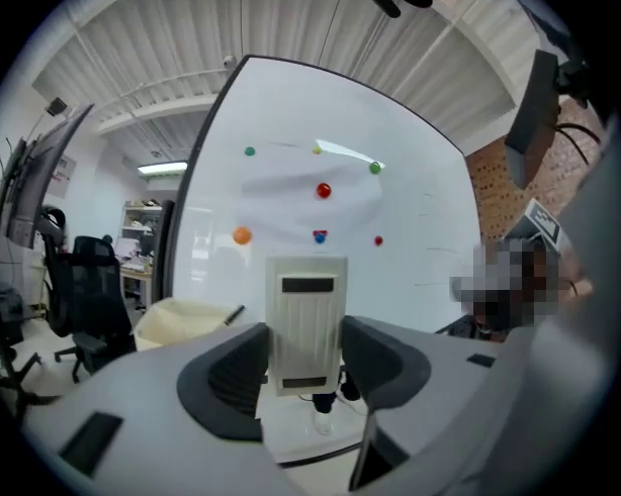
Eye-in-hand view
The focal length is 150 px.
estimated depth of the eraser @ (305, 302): 4.0 in.
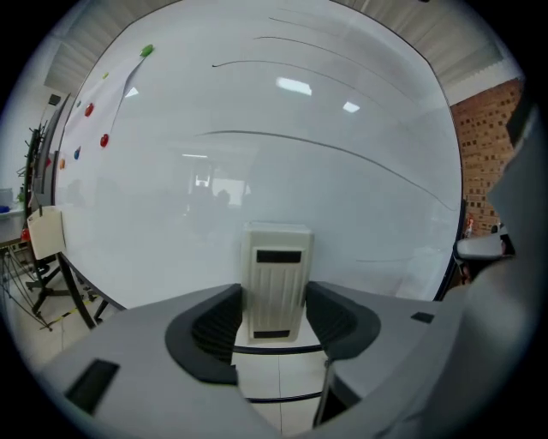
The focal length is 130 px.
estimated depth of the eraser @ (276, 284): 3.5 in.
